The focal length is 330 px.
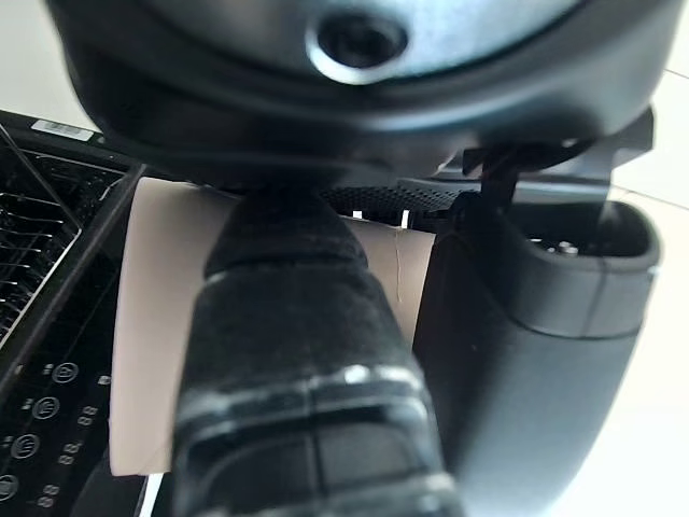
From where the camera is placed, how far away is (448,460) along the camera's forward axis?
6.8 cm

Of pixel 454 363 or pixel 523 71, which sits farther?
pixel 454 363

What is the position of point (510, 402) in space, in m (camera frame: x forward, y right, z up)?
(0.060, 0.028, -0.024)

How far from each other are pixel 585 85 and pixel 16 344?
36.1cm

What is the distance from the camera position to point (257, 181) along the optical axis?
0.067 metres

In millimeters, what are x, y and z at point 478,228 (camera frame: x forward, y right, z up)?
(60, 22, 8)

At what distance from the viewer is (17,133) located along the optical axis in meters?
0.312

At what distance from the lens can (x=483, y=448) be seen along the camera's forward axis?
0.065 meters

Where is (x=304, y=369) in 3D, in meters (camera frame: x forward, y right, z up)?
(0.044, -0.008, -0.013)

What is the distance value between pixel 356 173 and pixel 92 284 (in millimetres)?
303

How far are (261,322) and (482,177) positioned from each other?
0.165 feet

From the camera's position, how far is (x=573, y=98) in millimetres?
47

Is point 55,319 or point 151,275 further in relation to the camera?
point 55,319

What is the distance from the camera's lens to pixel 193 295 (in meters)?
0.079

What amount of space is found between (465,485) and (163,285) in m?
0.080

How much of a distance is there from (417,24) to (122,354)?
0.086 m

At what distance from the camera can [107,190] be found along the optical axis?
0.303 m

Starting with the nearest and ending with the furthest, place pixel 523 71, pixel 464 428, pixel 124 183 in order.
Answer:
pixel 523 71
pixel 464 428
pixel 124 183

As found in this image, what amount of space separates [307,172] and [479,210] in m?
0.033

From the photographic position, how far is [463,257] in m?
0.062

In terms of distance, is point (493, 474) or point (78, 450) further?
point (78, 450)

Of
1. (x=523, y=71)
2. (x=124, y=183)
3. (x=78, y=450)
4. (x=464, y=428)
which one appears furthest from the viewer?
(x=124, y=183)

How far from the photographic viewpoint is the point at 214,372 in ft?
0.148
